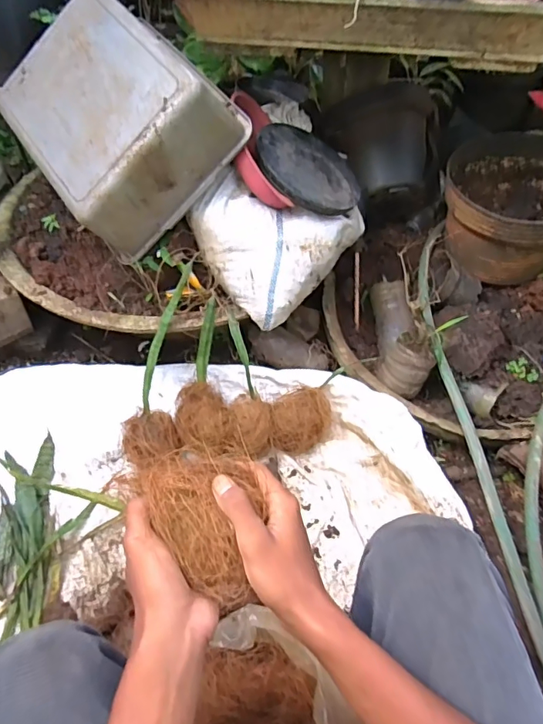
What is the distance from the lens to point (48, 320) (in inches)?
35.90

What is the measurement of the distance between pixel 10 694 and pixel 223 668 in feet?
1.061

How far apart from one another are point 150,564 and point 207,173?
1.902 feet

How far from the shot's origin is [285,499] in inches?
15.39

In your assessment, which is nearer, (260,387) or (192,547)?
(192,547)

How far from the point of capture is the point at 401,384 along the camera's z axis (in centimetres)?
85.4

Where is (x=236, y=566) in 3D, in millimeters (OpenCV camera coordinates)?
(-26, 154, 357)

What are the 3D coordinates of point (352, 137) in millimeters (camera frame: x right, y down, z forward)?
(168, -469, 990)

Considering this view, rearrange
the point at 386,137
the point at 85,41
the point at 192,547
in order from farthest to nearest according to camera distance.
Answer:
the point at 386,137 → the point at 85,41 → the point at 192,547

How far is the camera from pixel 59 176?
702mm

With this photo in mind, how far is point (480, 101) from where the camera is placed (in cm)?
151.9

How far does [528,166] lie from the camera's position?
0.998m

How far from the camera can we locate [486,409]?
877 mm

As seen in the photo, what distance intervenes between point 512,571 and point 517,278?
23.11 inches

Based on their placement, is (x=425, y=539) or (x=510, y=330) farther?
(x=510, y=330)

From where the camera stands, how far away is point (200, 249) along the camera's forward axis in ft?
2.630

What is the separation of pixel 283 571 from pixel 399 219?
948 mm

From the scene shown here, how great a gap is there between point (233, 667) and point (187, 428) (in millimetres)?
355

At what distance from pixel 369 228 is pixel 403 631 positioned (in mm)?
871

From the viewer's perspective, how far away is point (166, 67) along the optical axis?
643 millimetres

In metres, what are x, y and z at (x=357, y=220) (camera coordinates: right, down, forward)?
(0.157, -0.258, 0.864)

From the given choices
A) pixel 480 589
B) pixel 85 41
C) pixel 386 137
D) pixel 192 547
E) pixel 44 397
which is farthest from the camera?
pixel 386 137

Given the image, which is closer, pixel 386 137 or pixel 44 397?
pixel 44 397
